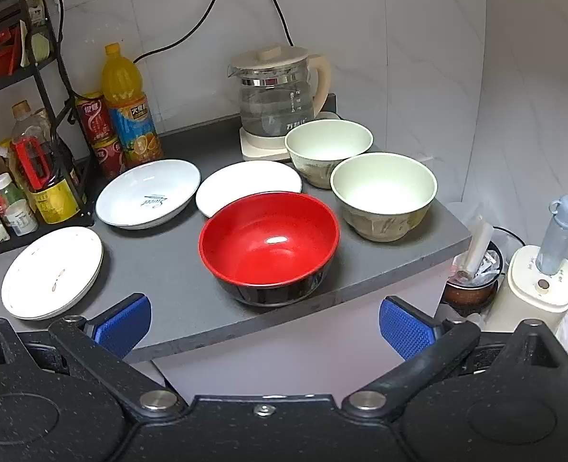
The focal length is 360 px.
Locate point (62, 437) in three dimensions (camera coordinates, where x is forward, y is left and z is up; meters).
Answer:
(0.041, 0.034, -0.033)

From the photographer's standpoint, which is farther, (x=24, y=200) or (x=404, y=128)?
(x=404, y=128)

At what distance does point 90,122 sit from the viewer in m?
0.615

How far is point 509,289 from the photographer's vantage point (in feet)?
2.289

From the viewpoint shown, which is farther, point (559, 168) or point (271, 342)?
point (559, 168)

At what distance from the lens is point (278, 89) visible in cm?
59.5

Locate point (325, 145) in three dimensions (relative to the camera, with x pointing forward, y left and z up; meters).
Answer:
(0.640, -0.077, 0.158)

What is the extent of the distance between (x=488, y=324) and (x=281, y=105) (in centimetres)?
75.2

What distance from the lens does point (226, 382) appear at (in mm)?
502

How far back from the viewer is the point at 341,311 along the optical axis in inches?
18.53

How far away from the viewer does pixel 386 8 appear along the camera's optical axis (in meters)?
0.716

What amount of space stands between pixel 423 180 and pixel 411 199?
0.034 metres

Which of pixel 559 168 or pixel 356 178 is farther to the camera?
pixel 559 168

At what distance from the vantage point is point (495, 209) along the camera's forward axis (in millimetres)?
1047

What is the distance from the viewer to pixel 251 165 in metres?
0.626

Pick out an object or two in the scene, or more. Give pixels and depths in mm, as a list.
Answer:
- flat plate [53, 272]: 495 mm
- cream appliance [541, 293]: 642 mm

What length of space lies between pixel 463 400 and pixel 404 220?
0.399 meters

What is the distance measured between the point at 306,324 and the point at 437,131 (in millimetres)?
806
